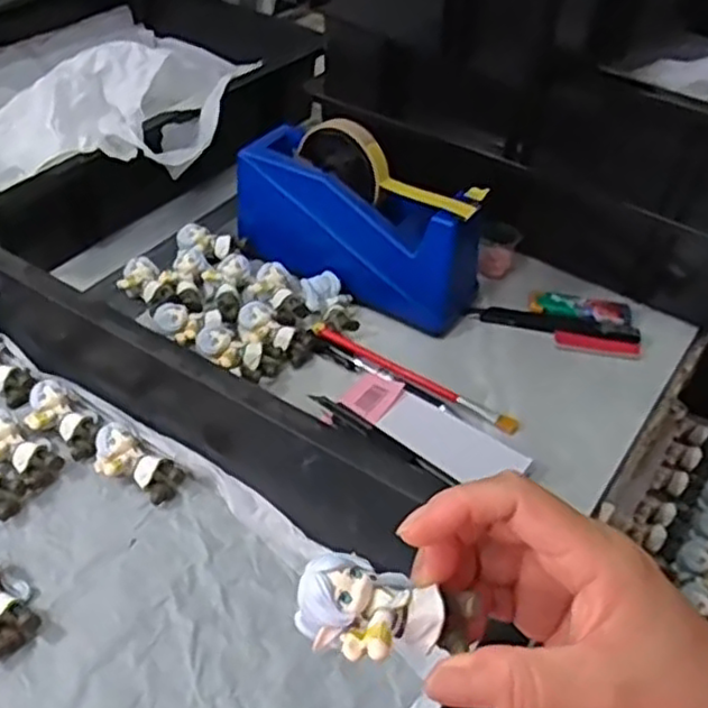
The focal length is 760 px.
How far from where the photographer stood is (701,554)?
60.0cm

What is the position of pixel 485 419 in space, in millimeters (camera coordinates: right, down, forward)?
(93, 47, 550)

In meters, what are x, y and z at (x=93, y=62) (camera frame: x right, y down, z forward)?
(-0.234, -0.263, 0.676)

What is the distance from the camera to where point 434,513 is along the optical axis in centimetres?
27.0

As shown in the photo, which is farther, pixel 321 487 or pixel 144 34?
pixel 144 34

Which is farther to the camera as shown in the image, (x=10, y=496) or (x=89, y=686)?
(x=10, y=496)

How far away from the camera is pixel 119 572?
0.431 m

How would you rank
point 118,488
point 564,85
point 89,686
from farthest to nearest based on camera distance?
point 564,85 > point 118,488 > point 89,686

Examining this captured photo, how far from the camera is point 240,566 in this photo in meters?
0.443

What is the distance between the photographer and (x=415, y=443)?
1.741ft

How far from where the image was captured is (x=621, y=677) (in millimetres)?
258

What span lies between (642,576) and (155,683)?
0.251 meters

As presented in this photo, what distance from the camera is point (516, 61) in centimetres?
56.6

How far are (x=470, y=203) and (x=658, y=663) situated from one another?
390 mm

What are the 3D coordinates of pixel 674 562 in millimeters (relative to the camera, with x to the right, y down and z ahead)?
(248, 162, 607)

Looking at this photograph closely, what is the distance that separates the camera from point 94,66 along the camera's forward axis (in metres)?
0.675

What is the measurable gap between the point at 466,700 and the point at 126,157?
20.25 inches

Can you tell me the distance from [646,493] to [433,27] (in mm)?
403

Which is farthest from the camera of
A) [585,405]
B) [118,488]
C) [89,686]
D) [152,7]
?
[152,7]

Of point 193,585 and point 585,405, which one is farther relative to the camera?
point 585,405

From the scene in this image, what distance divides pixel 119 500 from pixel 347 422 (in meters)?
0.159

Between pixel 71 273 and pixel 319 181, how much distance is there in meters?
0.244

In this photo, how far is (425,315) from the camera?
610 millimetres
